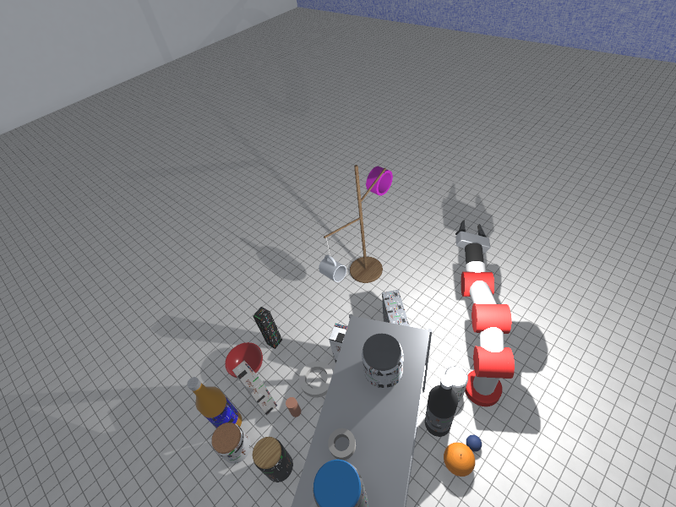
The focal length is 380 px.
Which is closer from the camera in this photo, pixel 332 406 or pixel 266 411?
pixel 332 406

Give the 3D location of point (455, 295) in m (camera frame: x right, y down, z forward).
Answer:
(0.443, 0.158, 1.427)

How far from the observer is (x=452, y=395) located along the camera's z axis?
955 millimetres

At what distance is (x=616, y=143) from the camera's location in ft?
6.344

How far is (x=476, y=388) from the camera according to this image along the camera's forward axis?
3.735ft

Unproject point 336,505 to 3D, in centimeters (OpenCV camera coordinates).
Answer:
(-0.2, 38.5, 57.6)

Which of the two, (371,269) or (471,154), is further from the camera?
(471,154)

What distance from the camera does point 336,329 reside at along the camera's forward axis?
1194 mm

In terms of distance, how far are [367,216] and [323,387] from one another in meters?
0.846

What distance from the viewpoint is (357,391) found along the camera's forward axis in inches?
33.34

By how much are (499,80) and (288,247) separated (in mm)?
1920

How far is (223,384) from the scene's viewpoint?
1.294 metres

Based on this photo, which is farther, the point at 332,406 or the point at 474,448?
the point at 474,448

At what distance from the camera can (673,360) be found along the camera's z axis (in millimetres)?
1172

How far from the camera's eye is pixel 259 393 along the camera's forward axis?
110.7 cm

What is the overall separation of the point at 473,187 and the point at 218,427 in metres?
1.498

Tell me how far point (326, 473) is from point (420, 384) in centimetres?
31.5
